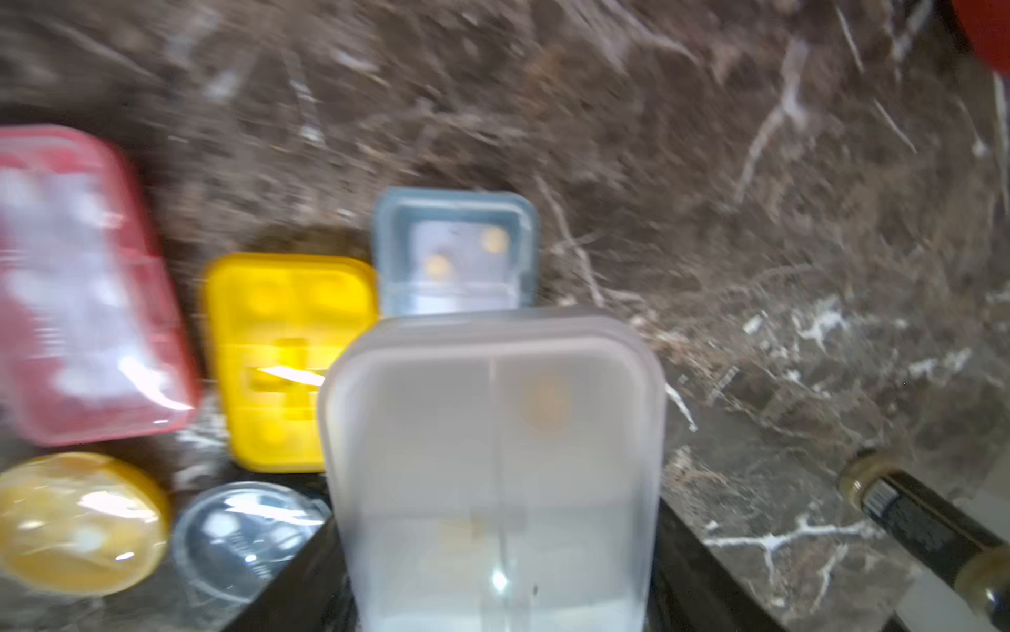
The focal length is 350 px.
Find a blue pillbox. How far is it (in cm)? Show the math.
Pixel: (454, 247)
Opposite edges: (373, 252), (536, 252)
Span in pixels = 536 - 373 = 163 px
Physical span ≈ 6.9 cm
Distance = focal length · physical span / span in pixels = 350 · 6.9 / 163 = 14.8 cm
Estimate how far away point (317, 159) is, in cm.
15.2
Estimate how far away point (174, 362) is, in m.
0.152
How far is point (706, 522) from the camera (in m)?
0.248
